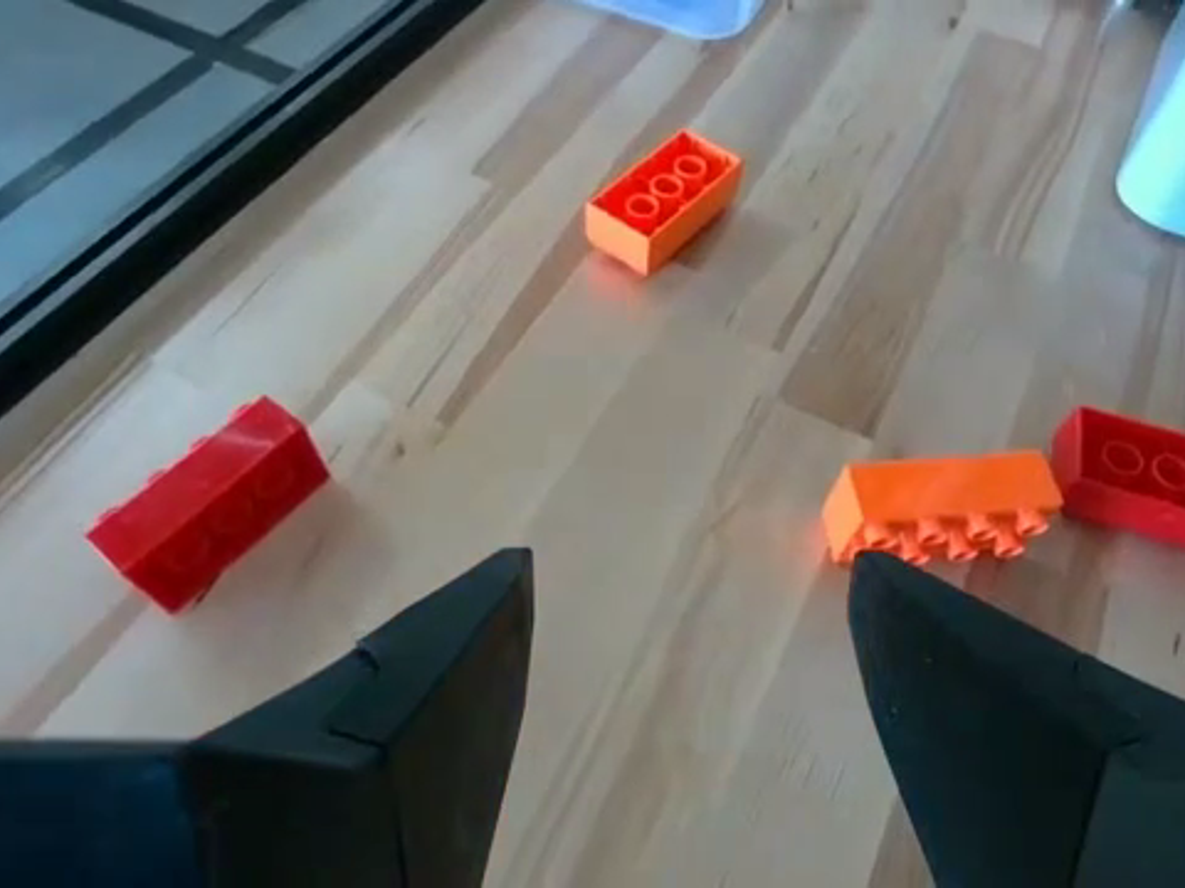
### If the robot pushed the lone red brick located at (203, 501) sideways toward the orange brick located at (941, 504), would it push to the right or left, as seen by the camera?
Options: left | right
right

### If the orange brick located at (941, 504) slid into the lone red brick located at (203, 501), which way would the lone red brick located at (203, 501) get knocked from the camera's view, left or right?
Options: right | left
left

